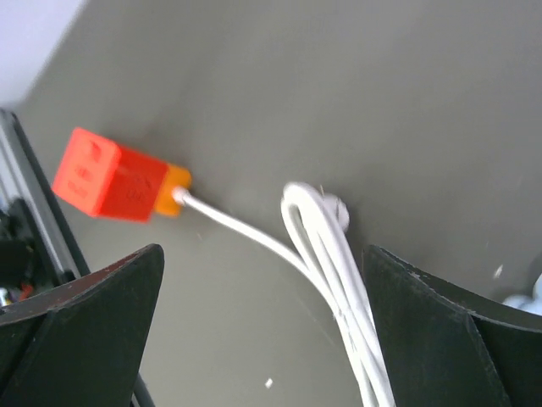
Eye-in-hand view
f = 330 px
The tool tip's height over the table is 5 inches.
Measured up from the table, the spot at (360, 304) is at 1 inch.
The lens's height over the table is 10 inches.
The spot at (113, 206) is 3 inches above the table.
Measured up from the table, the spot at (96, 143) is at 4 inches.
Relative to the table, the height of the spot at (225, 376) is 0 inches.
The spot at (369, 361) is 1 inch above the table.
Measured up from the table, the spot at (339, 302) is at 1 inch.
